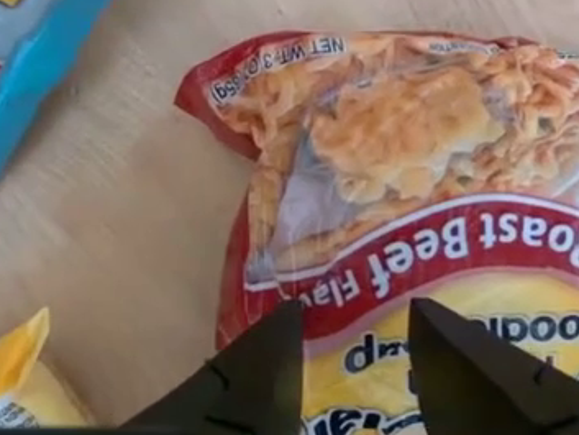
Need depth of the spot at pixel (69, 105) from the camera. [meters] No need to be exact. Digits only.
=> 0.14
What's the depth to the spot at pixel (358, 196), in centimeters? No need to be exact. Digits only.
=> 11
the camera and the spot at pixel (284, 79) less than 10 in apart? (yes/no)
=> yes
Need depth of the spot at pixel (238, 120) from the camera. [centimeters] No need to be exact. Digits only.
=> 12
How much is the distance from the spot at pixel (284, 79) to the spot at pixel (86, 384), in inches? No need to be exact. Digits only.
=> 4
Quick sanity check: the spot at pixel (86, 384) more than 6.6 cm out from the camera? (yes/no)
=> yes
